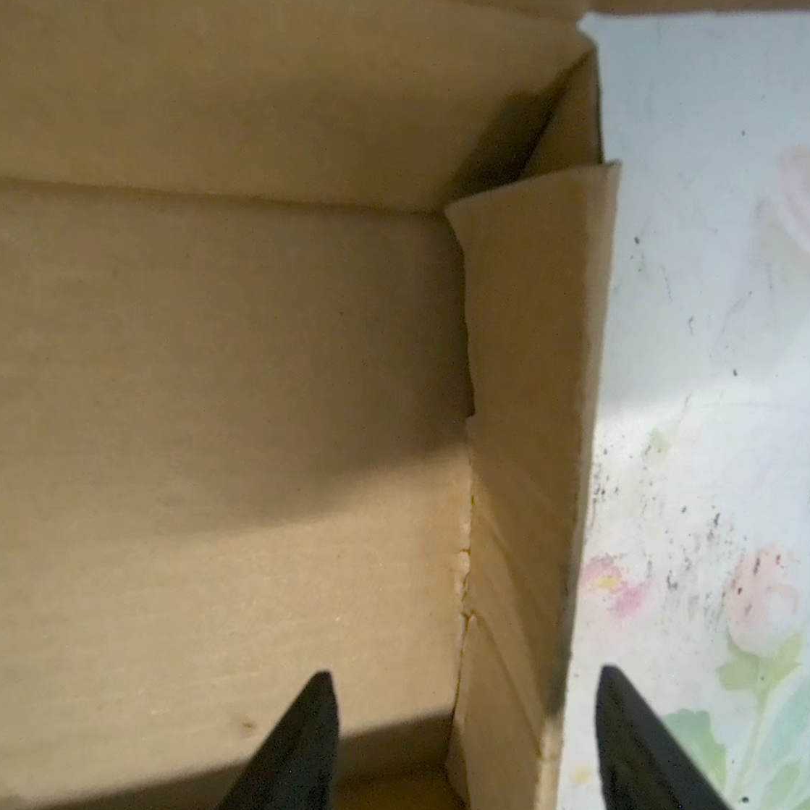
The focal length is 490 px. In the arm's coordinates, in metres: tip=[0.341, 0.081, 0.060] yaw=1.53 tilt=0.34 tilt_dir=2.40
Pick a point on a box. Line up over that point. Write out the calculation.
Box: at (137, 327)
Where the gripper would land: (417, 567)
Error right in the picture ≈ -0.063 m
Error up in the picture ≈ 0.064 m
Picture right, in the arm's axes = (cos(yaw), sin(yaw)) = (cos(1.53), sin(1.53)) = (0.041, 0.999)
Picture up, in the arm's axes = (-sin(yaw), cos(yaw)) = (-0.999, 0.041)
Move = error right * picture right + error up * picture up = -0.063 * (0.041, 0.999) + 0.064 * (-0.999, 0.041) = (-0.067, -0.060) m
Target = tip + move = (0.341, 0.081) + (-0.067, -0.060) = (0.274, 0.021) m
Distance to move = sqrt((-0.067)^2 + (-0.060)^2) = 0.090 m
Lined up to begin with (within 0.02 m)? 0.090 >= 0.02, so no
